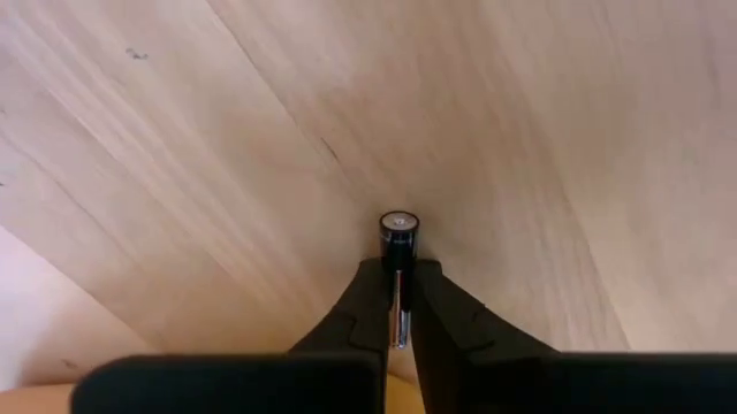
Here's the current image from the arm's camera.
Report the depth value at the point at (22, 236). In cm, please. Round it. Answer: Depth: 10 cm.
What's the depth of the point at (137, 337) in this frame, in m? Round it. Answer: Around 0.12 m.
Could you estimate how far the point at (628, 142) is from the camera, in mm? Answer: It's about 77 mm away.
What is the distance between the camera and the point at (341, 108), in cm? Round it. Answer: 8 cm from the camera.
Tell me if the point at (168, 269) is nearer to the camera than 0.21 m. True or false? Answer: true
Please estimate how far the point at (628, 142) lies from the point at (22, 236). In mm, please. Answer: Somewhere around 151 mm.
